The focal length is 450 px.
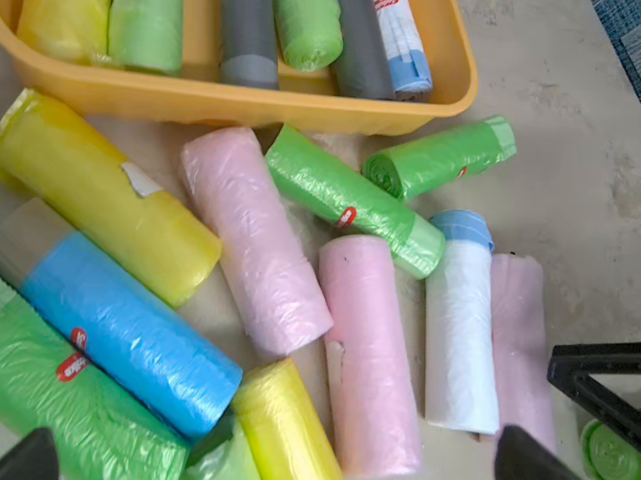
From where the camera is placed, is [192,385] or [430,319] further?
[430,319]

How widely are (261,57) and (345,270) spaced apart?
148 millimetres

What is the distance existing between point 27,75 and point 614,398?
0.385 meters

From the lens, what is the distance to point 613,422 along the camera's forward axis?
301mm

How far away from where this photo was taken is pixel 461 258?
34.2cm

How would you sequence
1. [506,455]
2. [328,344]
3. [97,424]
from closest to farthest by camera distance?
1. [506,455]
2. [97,424]
3. [328,344]

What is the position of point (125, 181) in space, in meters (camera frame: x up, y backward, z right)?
(0.031, -0.239, -0.109)

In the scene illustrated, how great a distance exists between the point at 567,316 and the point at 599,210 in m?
0.137

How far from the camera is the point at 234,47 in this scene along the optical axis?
29.9 cm

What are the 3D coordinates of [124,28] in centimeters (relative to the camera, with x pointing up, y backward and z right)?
(12.4, -25.9, -12.3)

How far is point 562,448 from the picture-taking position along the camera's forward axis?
38.8 centimetres

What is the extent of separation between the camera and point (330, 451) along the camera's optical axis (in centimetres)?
26.4

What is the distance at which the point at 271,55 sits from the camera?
0.305 m

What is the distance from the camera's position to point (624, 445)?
1.209 feet

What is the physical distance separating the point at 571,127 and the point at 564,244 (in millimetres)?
147

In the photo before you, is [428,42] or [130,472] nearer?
[130,472]

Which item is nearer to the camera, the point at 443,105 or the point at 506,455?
the point at 506,455

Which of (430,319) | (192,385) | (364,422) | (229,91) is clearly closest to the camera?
(192,385)

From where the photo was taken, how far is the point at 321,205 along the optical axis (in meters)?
0.313

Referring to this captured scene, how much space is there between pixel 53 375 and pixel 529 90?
0.520 meters

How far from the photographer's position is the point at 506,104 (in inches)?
19.16

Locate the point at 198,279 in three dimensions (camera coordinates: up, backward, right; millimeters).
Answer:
(-20, -251, -70)

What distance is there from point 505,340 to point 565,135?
28.5 cm
